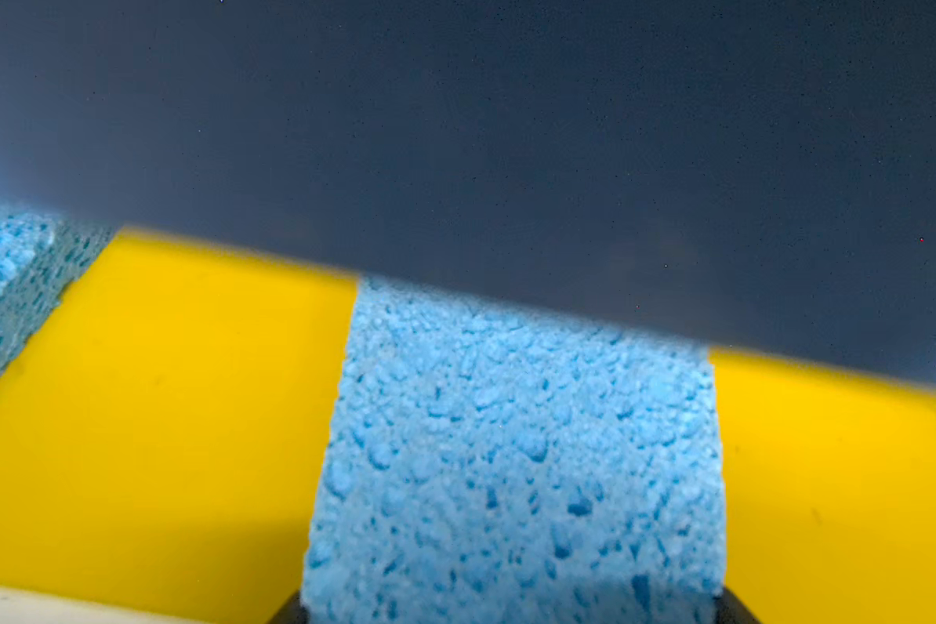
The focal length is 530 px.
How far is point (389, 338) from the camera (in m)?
0.10
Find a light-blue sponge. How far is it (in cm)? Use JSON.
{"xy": [515, 452], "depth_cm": 9.6}
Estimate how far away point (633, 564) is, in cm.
8.8
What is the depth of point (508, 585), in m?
0.09
